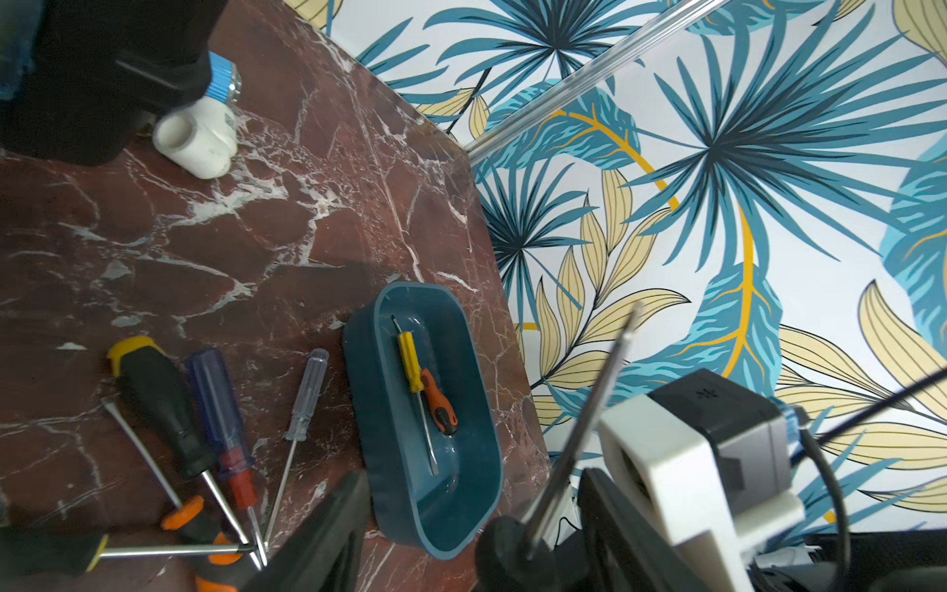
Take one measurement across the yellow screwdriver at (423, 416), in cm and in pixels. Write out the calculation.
Actual size: about 16.2 cm
Edges: (403, 331), (437, 472)
Size in the image = sqrt((437 - 403)^2 + (472 - 331)^2) = 145 px
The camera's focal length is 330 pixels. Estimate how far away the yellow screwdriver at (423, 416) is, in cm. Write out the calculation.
Distance from the camera = focal length * actual size / size in the image = 330 * 16.2 / 145 = 36.9 cm
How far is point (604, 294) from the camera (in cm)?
70.5
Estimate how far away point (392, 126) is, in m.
0.558
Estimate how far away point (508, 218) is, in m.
0.829
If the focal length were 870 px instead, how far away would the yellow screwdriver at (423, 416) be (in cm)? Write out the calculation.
Distance from the camera = focal length * actual size / size in the image = 870 * 16.2 / 145 = 97.2 cm
